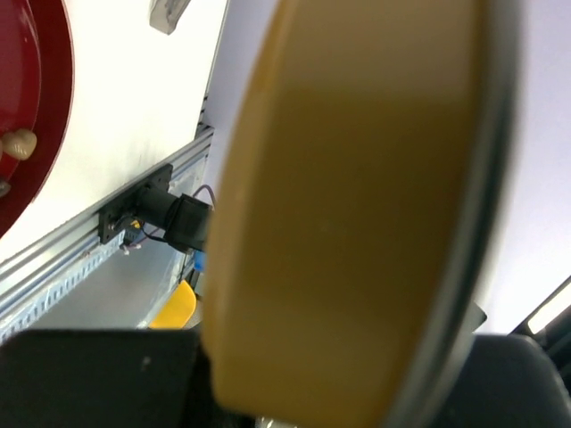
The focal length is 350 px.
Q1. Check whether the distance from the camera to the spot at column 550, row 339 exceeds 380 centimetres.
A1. no

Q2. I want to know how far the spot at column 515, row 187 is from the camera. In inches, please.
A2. 29.7 inches

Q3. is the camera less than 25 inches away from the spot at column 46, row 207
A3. yes

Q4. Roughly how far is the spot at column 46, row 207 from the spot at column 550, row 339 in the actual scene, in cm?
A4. 271.7 centimetres

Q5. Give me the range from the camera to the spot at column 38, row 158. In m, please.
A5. 0.323 metres

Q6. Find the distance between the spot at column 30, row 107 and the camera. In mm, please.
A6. 306 millimetres

